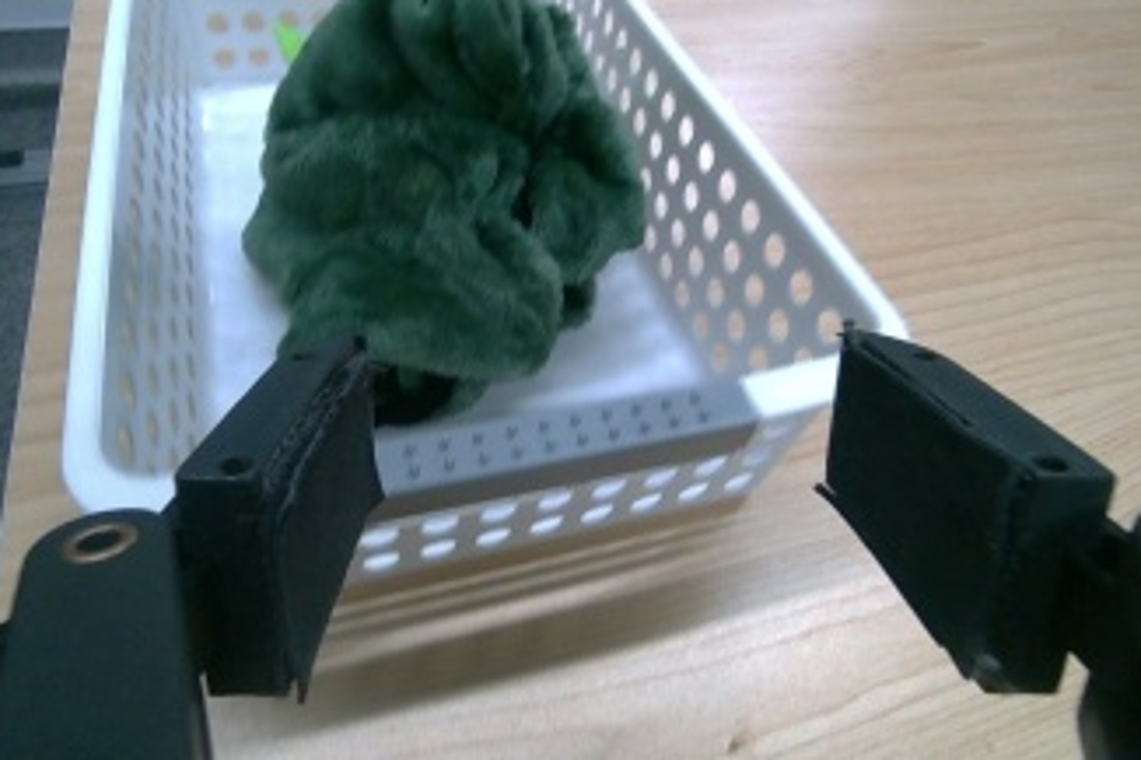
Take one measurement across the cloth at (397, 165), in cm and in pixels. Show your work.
True span ≈ 11.0 cm
Edge pixels: (280, 84), (590, 301)
Span in pixels = √((590 - 280)² + (301 - 84)²) = 378 px
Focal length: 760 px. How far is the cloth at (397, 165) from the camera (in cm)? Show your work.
Distance from the camera = focal length · true span / span in pixels = 760 · 11.0 / 378 = 22.1 cm
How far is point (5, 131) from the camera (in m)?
1.228
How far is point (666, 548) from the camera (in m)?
0.213
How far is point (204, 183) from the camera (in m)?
0.288
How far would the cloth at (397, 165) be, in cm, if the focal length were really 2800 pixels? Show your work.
Distance from the camera = focal length · true span / span in pixels = 2800 · 11.0 / 378 = 81.5 cm
